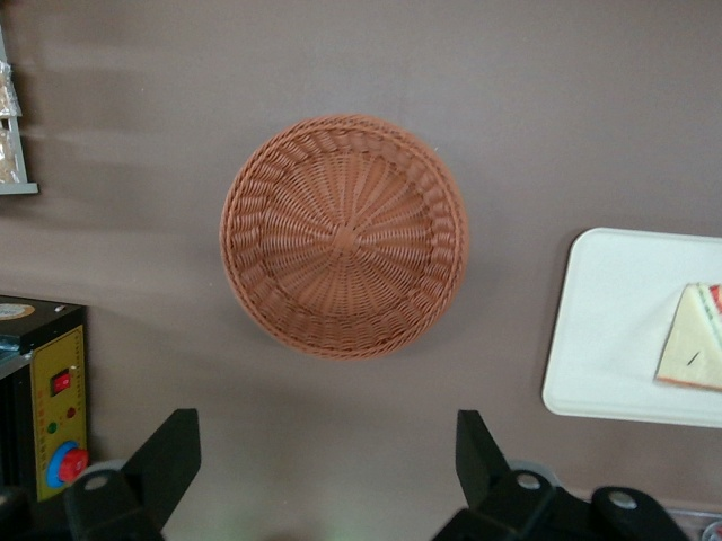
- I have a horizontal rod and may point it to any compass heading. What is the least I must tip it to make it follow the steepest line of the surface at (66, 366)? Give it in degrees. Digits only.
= 89
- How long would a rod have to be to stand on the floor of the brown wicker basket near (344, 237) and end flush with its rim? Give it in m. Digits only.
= 0.047
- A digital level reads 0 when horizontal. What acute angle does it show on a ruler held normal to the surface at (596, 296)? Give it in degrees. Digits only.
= 90
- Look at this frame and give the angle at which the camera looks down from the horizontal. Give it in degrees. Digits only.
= 77
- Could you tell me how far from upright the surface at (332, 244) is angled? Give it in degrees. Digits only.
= 89
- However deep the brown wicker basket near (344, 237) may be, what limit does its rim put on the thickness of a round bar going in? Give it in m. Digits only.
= 0.273
